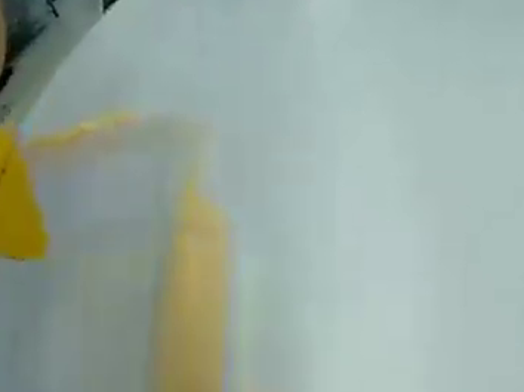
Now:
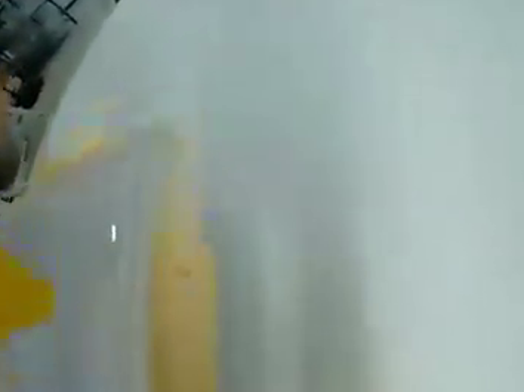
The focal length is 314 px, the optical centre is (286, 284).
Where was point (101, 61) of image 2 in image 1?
[95, 52]
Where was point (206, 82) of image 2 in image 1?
[209, 91]
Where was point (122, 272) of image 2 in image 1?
[100, 265]
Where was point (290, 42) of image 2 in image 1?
[295, 70]
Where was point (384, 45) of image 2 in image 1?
[379, 89]
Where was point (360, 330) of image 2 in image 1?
[351, 336]
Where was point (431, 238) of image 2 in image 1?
[414, 259]
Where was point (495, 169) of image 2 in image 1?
[467, 207]
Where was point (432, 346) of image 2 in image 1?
[415, 353]
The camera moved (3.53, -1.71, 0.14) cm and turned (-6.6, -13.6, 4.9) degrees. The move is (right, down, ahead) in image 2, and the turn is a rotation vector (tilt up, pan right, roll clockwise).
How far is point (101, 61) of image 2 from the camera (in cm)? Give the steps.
Match in image 1: (95, 52)
Lens distortion: too large to triangulate
Depth ≈ 26.9 cm
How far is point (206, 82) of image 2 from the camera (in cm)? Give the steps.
Match in image 1: (209, 91)
Lens distortion: too large to triangulate
Depth ≈ 19.8 cm
